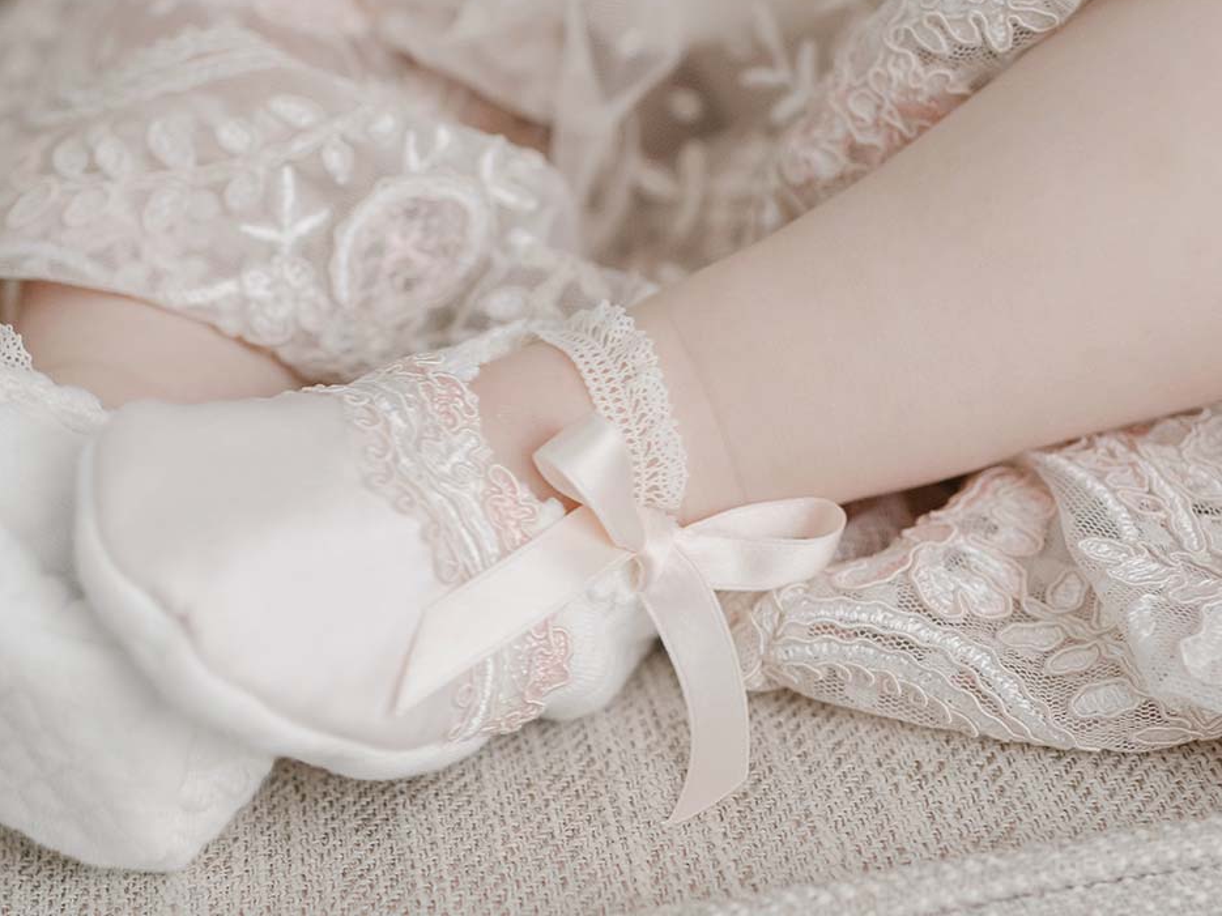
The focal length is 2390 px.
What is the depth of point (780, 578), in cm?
41.1
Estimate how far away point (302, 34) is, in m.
0.499
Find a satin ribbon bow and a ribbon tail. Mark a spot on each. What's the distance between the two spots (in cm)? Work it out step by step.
Satin ribbon bow: at (656, 583), depth ~ 40.5 cm
Ribbon tail: at (703, 682), depth ~ 40.6 cm
Difference in the image plane ~ 1.9 cm
Depth difference = 40.6 - 40.5 = 0.1 cm
Total distance = sqrt(difference in the image plane**2 + depth difference**2) = sqrt(1.9**2 + 0.1**2) = 1.9 cm
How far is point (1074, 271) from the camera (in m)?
0.397
